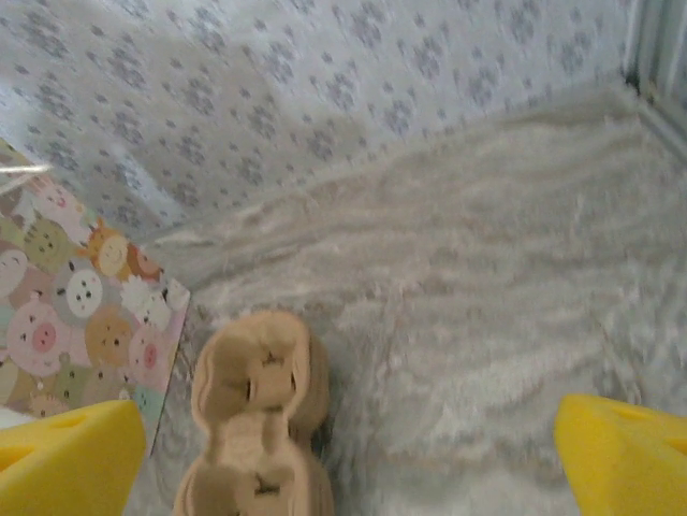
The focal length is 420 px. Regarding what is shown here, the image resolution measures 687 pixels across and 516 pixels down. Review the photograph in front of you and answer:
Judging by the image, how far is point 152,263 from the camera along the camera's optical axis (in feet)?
1.673

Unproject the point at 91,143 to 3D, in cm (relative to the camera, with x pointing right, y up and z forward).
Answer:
(-35.7, 16.2, 58.6)

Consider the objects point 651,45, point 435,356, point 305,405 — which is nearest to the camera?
point 305,405

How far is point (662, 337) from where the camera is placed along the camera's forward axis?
329 mm

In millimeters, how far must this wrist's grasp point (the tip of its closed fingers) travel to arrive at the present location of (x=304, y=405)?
244

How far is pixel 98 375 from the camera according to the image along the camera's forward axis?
0.398 metres

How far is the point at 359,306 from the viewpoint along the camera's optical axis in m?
0.454

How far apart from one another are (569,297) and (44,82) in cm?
64.8

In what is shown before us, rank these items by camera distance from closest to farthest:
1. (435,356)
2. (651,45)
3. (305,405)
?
(305,405) < (435,356) < (651,45)

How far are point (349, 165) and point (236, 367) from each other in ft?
1.127

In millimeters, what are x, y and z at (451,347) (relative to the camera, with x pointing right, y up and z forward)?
(99, -83, 388)

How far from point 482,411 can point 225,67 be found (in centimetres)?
47.9

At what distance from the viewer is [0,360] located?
31.9 centimetres

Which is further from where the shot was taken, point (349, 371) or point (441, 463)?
point (349, 371)

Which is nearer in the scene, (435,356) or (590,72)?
(435,356)

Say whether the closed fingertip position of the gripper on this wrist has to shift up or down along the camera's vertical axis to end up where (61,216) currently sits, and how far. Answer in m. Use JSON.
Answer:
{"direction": "up", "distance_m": 0.076}

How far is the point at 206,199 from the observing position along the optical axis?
0.672 m

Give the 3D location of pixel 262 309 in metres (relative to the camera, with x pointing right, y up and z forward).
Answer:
(-0.099, -0.061, 0.504)

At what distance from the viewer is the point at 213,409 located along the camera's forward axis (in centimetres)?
34.9

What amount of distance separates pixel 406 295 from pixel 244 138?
331 mm

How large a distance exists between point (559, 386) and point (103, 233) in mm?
465

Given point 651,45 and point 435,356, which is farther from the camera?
point 651,45

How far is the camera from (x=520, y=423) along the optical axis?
329 millimetres

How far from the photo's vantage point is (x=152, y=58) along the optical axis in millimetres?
504

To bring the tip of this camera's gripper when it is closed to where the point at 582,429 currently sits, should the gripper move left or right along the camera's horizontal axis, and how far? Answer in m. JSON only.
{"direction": "right", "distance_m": 0.047}

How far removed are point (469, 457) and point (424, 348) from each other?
10.2 cm

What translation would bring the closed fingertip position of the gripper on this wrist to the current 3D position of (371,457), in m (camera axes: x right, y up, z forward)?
(0.022, -0.134, 0.262)
